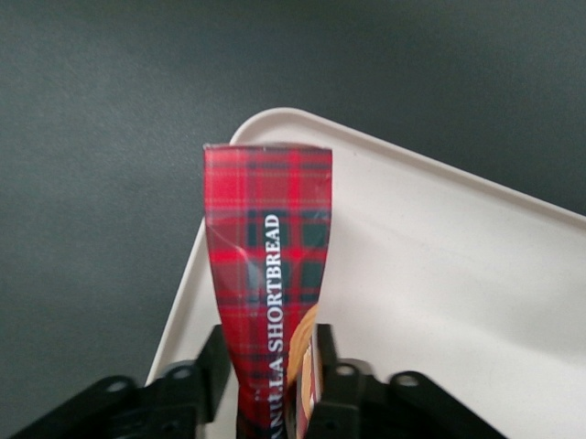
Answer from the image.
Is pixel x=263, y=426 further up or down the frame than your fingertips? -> down
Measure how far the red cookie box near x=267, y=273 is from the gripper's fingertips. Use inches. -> 2.5 in
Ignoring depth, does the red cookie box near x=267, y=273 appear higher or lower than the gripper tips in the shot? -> higher
